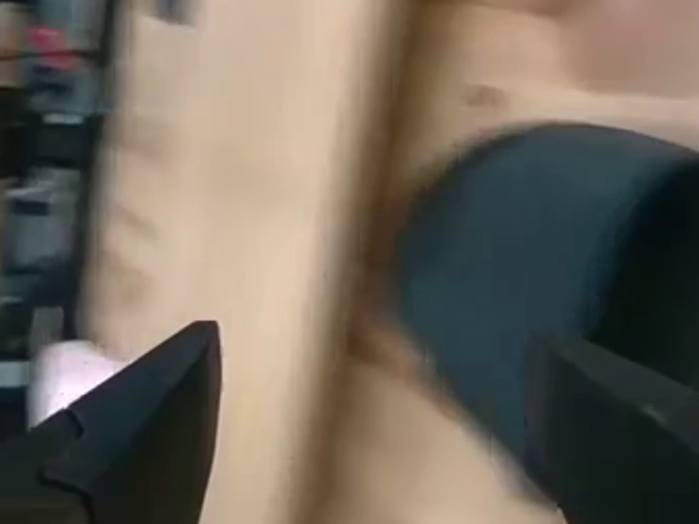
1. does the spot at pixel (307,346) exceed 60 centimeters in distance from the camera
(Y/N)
N.
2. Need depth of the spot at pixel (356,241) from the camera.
Approx. 32.3 centimeters.
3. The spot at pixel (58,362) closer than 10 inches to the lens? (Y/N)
N.
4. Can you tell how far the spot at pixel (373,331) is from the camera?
Approx. 31.2 centimeters.
